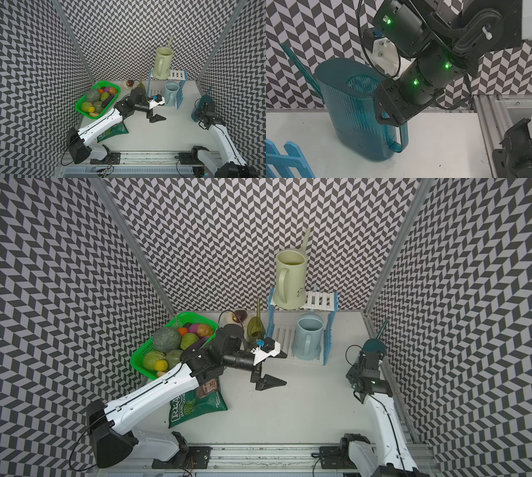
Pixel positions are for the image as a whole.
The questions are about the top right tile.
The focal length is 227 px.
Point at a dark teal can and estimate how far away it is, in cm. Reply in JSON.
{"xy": [355, 110], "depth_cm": 42.7}
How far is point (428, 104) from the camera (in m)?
0.340
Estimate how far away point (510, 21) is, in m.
0.235
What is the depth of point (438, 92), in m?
0.326
